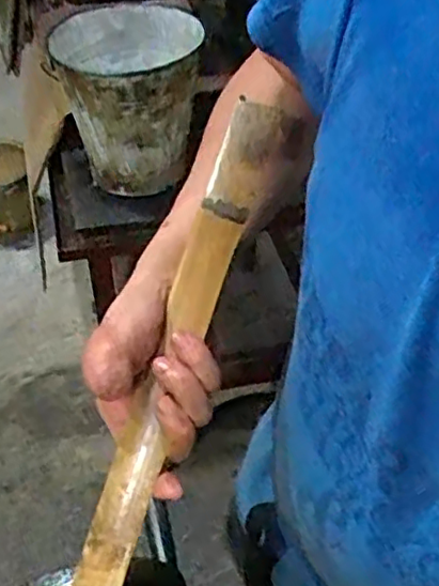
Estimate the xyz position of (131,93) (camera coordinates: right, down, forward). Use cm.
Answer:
(-12.8, -29.1, 98.6)

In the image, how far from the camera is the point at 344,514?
378mm

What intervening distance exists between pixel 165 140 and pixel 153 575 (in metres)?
0.724

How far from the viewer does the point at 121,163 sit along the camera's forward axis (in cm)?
105.7

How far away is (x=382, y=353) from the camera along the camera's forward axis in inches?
11.80

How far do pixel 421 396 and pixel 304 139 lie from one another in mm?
240

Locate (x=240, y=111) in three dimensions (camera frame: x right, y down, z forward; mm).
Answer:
(13, -108, 408)

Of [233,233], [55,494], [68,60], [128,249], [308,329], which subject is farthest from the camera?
[55,494]

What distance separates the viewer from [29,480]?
148.9 cm

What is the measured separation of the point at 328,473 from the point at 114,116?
745mm

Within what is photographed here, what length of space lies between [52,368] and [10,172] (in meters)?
0.607

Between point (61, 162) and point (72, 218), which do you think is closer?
point (72, 218)

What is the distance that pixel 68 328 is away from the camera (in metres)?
1.849

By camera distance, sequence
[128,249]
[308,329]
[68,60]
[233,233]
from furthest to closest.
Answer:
[128,249] > [68,60] > [233,233] > [308,329]

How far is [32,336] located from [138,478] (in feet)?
4.808

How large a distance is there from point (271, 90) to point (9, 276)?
1.625 meters

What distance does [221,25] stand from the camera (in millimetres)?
1337

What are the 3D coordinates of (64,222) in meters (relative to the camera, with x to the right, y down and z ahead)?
(-0.255, -0.115, 1.103)

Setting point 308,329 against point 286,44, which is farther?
point 286,44

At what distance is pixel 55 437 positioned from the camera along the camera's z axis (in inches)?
61.77

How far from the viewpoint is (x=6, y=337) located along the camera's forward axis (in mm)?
1783

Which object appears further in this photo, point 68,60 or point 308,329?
point 68,60

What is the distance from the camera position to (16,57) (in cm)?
184.9
